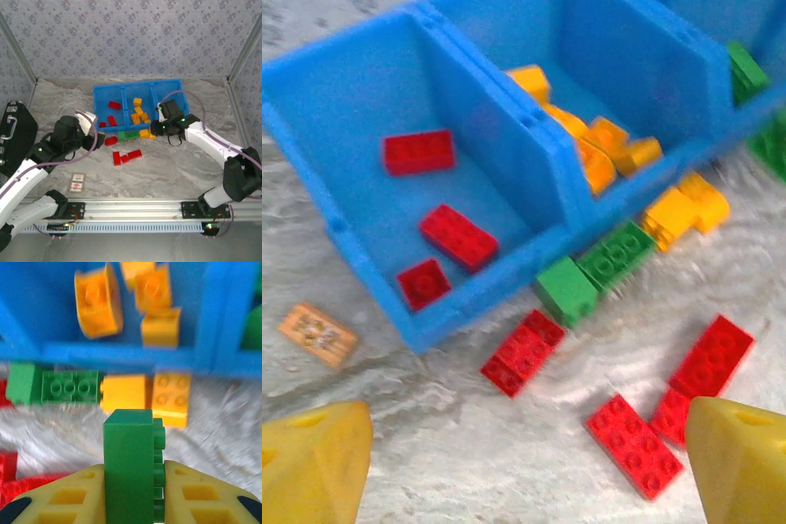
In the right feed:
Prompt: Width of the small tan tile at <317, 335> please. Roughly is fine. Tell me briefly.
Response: The small tan tile at <317, 335> measures 3 centimeters across.

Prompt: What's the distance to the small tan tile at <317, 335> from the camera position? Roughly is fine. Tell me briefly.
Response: The small tan tile at <317, 335> is at a depth of 33 centimeters.

